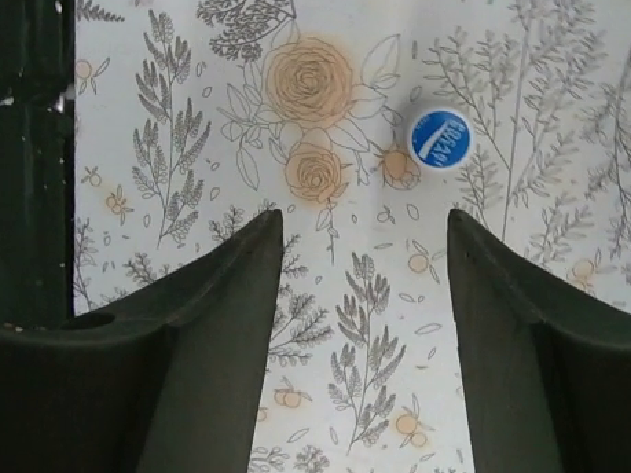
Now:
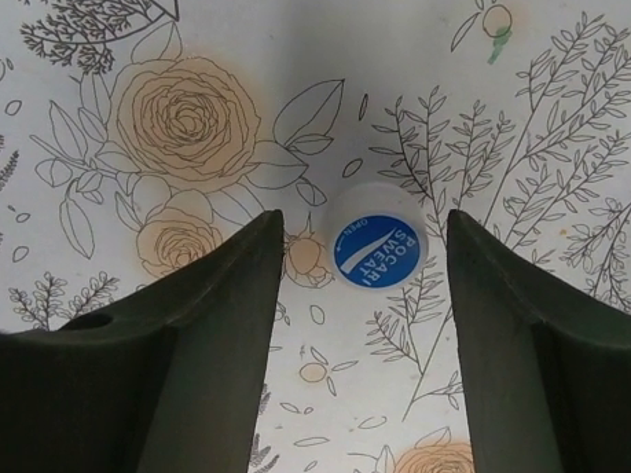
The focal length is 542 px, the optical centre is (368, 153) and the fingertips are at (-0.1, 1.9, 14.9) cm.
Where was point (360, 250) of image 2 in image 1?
[429, 139]
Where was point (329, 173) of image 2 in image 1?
[401, 100]
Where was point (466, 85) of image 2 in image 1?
[477, 22]
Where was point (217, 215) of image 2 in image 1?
[334, 143]
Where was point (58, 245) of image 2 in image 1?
[237, 183]
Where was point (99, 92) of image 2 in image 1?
[255, 72]
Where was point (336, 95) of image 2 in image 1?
[396, 45]
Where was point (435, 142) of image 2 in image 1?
[466, 64]
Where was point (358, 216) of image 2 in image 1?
[423, 116]
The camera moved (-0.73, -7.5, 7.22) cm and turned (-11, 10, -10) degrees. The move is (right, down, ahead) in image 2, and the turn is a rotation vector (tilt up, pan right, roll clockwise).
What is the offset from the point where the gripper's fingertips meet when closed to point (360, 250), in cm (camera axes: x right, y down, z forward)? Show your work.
Match in image 1: (429, 139)
Lens distortion: small
With the camera's turn undone = (429, 139) rotated by (11, -10, 10) degrees = (345, 36)
Disparity in y = 36 - 250 = -214 px
Pixels from centre = 36 - 153 = -117 px
Depth = (focal length · move down - pixels from centre · move ahead) / disparity = (542 · (-7.5) - (-117) · 7.22) / (-214) = (-4065 - (-844.74)) / (-214) = -3220.26 / (-214) = 15.0 cm
Right of the camera = (x - centre x) · depth / focal length = (360 - 368) · 15.0 / 542 = -0.2 cm
Down from the camera = (y - centre y) · depth / focal length = (250 - 153) · 15.0 / 542 = 2.7 cm
Offset = (right, down, depth) - fingertips = (-0.2, 2.7, 15.0) - (-0.1, 1.9, 14.9) = (-0.1, 0.8, 0.1) cm
Between the fingers? yes
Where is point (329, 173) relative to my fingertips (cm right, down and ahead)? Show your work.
Match in image 1: (401, 100)
Lens distortion: small
With the camera's turn undone = (401, 100) rotated by (11, -10, 10) degrees = (324, -10)
Disparity in y = -10 - 173 = -183 px
Pixels from centre = -10 - 153 = -163 px
Depth = (focal length · move down - pixels from centre · move ahead) / disparity = (542 · (-7.5) - (-163) · 7.22) / (-183) = (-4065 - (-1176.86)) / (-183) = -2888.14 / (-183) = 15.8 cm
Right of the camera = (x - centre x) · depth / focal length = (329 - 368) · 15.8 / 542 = -1.1 cm
Down from the camera = (y - centre y) · depth / focal length = (173 - 153) · 15.8 / 542 = 0.6 cm
Offset = (right, down, depth) - fingertips = (-1.1, 0.6, 15.8) - (-0.1, 1.9, 14.9) = (-1.0, -1.3, 0.9) cm
Between the fingers? maybe
